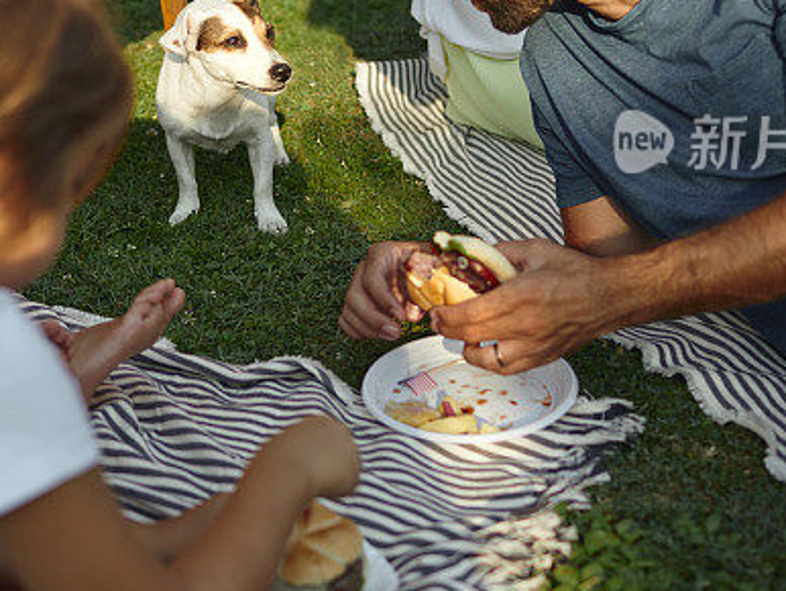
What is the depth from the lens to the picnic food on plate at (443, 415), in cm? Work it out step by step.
Edges: (386, 414), (501, 427)
Actual span across the view: about 30.6 cm
Span in the image = sqrt((501 - 386)^2 + (427 - 414)^2) = 116 px
Focal length: about 1180 px
Distance from the camera = focal length * actual span / span in the image = 1180 * 30.6 / 116 = 311.3 cm
